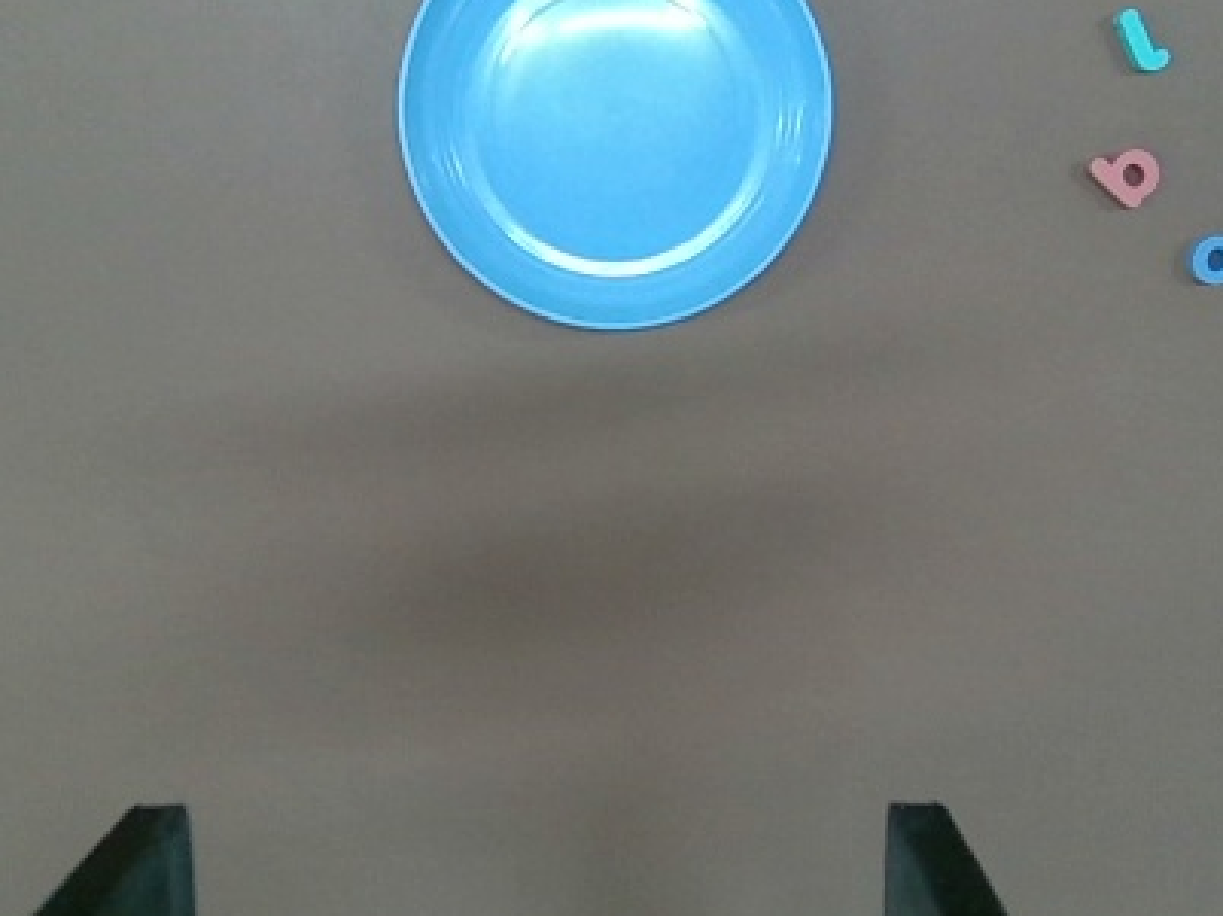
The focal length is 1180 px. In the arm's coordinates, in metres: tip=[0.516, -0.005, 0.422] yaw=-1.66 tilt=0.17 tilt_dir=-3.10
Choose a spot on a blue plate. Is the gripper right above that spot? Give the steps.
Blue plate: at (619, 74)
Spot straight below the gripper: (575, 292)
Error right in the picture ≈ 0.023 m
Error up in the picture ≈ 0.101 m
Picture right, in the arm's axes = (cos(yaw), sin(yaw)) = (cos(-1.66), sin(-1.66)) = (-0.089, -0.996)
Picture up, in the arm's axes = (-sin(yaw), cos(yaw)) = (0.996, -0.089)
Move = error right * picture right + error up * picture up = 0.023 * (-0.089, -0.996) + 0.101 * (0.996, -0.089) = (0.099, -0.032) m
Target = tip + move = (0.516, -0.005) + (0.099, -0.032) = (0.615, -0.037) m
Distance to move = sqrt(0.099^2 + (-0.032)^2) = 0.104 m
Lined up (within 0.02 m)? 0.104 >= 0.02, so no
